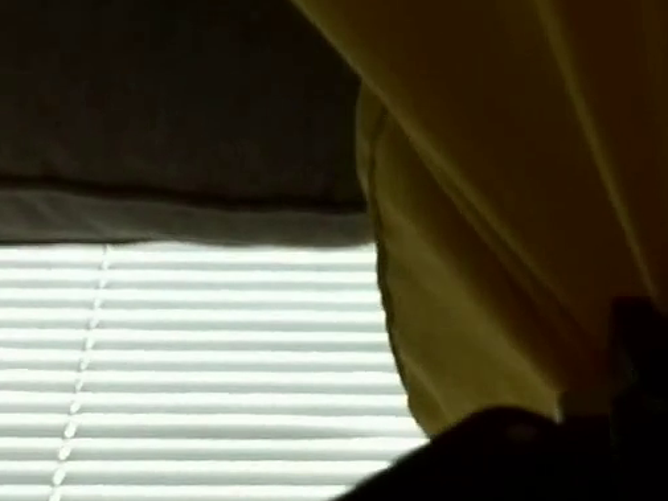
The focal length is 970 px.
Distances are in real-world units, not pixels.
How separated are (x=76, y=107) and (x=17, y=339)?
13.76 inches

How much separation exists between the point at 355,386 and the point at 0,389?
285 mm

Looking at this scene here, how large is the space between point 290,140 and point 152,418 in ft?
1.140

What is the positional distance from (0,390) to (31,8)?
39.5 centimetres

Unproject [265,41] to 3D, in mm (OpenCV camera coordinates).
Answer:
(-35, -111, 526)

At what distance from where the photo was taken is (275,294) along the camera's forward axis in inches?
32.96

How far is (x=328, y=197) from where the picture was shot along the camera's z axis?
561 millimetres

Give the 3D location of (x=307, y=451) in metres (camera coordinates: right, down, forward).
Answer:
(-0.018, 0.158, 0.777)

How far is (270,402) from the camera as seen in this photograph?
0.799 meters

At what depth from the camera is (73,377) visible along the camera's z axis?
0.832m

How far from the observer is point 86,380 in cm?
83.0

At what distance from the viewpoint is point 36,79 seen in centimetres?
55.8

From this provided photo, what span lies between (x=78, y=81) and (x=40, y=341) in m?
0.355

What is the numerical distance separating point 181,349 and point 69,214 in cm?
23.4

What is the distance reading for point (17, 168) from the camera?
59.7 centimetres

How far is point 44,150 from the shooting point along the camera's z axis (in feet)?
1.912

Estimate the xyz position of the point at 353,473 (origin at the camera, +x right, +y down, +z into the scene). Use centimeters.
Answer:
(1.7, 17.4, 76.3)

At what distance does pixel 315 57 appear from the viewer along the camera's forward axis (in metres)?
0.526
